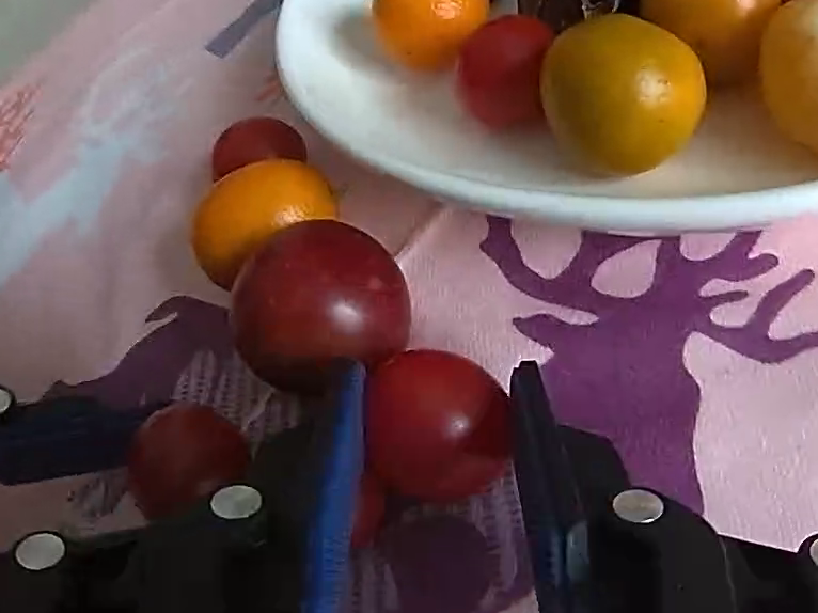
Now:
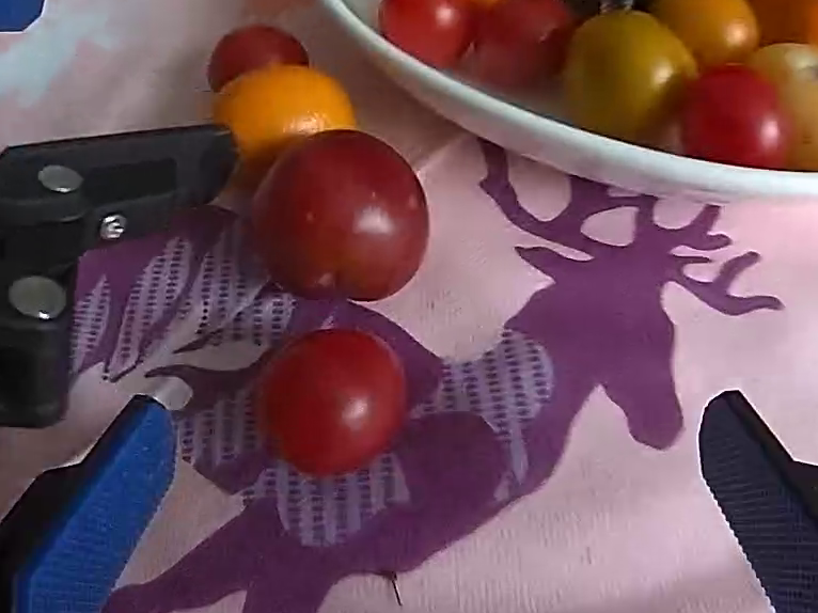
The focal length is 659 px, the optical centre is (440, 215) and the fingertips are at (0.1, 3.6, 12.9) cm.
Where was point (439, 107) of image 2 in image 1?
[401, 178]
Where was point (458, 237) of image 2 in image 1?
[458, 311]
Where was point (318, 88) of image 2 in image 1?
[286, 180]
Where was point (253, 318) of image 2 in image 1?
[264, 426]
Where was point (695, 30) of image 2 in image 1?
[694, 11]
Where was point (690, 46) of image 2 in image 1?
[686, 34]
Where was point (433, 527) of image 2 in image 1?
out of view
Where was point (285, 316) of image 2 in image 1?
[288, 421]
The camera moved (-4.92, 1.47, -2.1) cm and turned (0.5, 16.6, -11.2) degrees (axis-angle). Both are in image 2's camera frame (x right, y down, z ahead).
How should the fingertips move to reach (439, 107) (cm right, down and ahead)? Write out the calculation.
Same point in image 1: (401, 178)
Lens distortion: small
Corrected for the turn = (401, 178) rotated by (-0.5, -16.6, 11.2) degrees = (210, 155)
Disparity in x = 210 - 439 = -229 px
Pixels from centre = 210 - 440 = -230 px
Depth = (focal length · move right - pixels from centre · move ahead) / disparity = (659 · (-4.92) - (-230) · (-2.1)) / (-229) = (-3242.28 - 483) / (-229) = -3725.28 / (-229) = 16.3 cm
Right of the camera = (x - centre x) · depth / focal length = (439 - 440) · 16.3 / 659 = 0.0 cm
Down from the camera = (y - centre y) · depth / focal length = (107 - 215) · 16.3 / 659 = -2.7 cm
Offset = (right, down, depth) - fingertips = (0.0, -2.7, 16.3) - (0.1, 3.6, 12.9) = (-0.1, -6.3, 3.4) cm
Between the fingers? no
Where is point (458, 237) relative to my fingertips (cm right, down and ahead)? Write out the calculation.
Same point in image 1: (458, 311)
Lens distortion: small
Corrected for the turn = (458, 311) rotated by (-0.5, -16.6, 11.2) degrees = (243, 303)
Disparity in x = 243 - 458 = -215 px
Pixels from centre = 243 - 440 = -197 px
Depth = (focal length · move right - pixels from centre · move ahead) / disparity = (659 · (-4.92) - (-197) · (-2.1)) / (-215) = (-3242.28 - 413.7) / (-215) = -3655.98 / (-215) = 17.0 cm
Right of the camera = (x - centre x) · depth / focal length = (458 - 440) · 17.0 / 659 = 0.5 cm
Down from the camera = (y - centre y) · depth / focal length = (237 - 215) · 17.0 / 659 = 0.6 cm
Offset = (right, down, depth) - fingertips = (0.5, 0.6, 17.0) - (0.1, 3.6, 12.9) = (0.4, -3.0, 4.1) cm
Between the fingers? no
